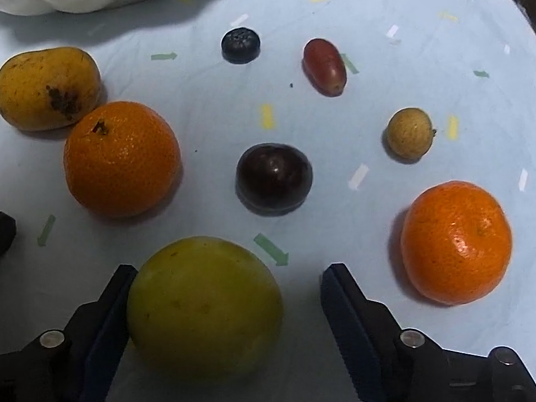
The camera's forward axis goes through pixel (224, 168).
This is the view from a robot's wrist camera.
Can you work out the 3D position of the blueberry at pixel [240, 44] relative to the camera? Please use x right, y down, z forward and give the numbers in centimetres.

[0.5, -7.1, 17.1]

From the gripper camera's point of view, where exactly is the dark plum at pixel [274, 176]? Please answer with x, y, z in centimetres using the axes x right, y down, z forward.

[1.5, -0.1, 12.1]

